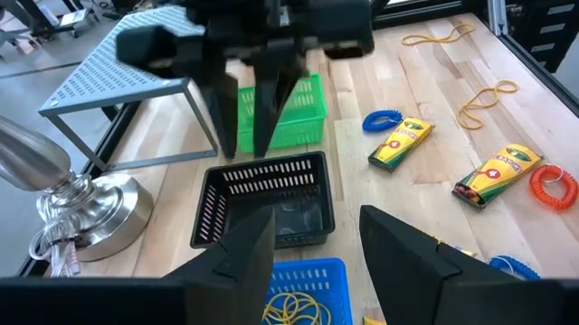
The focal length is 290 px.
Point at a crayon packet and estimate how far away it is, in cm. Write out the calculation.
Location: (485, 183)
Endpoints: (486, 162), (507, 187)
Size in the image = √((507 - 486)² + (187 - 162)²) = 33 px
Real size ≈ 3.5 cm
Distance = focal length × real size / size in the image = 290 × 3.5 / 33 = 30.8 cm
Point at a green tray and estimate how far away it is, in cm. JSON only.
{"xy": [298, 131], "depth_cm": 42.2}
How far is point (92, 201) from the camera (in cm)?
37.3
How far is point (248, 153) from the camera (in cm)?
46.1
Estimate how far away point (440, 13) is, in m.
0.622
